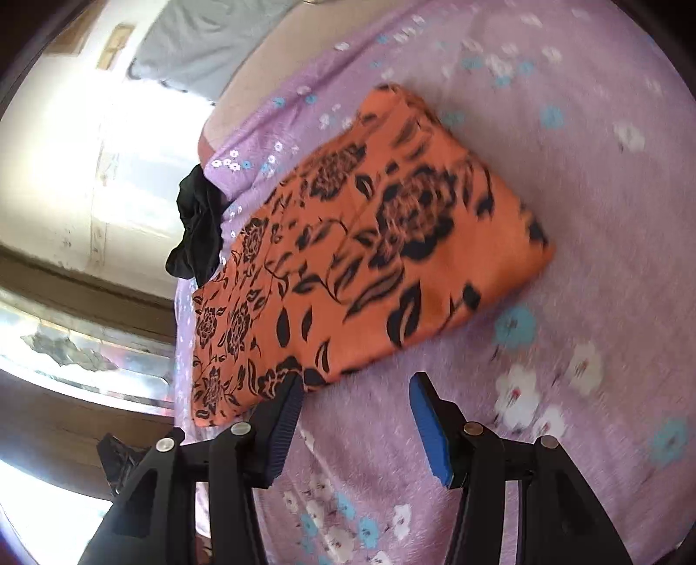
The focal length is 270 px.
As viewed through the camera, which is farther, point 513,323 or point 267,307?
point 267,307

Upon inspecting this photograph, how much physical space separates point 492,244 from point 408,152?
9.9cm

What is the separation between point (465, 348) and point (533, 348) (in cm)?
3.5

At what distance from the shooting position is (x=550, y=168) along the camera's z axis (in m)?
0.10

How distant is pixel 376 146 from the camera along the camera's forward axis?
193mm

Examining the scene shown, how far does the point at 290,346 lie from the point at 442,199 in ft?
0.50

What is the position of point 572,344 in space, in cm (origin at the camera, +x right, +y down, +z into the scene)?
(9.3, 1.7, 8.4)

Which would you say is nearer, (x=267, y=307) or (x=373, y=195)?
(x=373, y=195)

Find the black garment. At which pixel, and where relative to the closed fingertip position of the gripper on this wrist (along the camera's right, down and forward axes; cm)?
(198, 230), offset (-39.0, -22.6, 44.5)

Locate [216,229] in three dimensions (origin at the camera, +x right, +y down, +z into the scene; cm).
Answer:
(-32.7, -18.2, 56.3)

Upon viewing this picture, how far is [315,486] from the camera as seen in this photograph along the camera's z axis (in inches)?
6.44

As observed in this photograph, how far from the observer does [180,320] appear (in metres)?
0.76

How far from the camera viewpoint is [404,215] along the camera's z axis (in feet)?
0.50

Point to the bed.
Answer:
[588, 217]

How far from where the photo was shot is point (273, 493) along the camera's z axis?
7.71 inches

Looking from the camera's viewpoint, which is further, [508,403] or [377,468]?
[377,468]

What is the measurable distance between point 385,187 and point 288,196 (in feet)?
0.54

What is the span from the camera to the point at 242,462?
2.43 inches

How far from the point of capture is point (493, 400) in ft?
0.34
